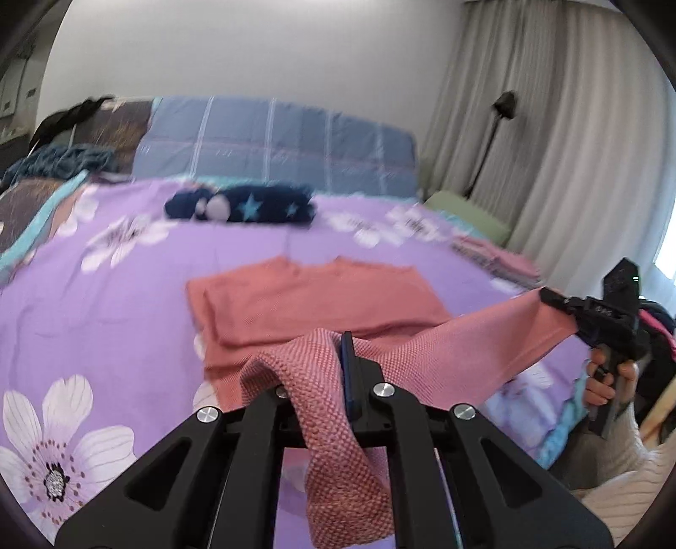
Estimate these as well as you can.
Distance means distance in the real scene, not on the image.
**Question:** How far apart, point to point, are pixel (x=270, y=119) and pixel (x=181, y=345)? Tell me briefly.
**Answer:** Straight line: 114.2 cm.

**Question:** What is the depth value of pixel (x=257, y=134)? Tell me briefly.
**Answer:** It's about 101.3 cm away.

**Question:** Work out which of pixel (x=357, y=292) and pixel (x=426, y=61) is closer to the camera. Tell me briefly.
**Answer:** Pixel (x=357, y=292), I think.

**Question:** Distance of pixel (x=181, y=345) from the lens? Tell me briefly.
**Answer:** 24.4 cm or so.

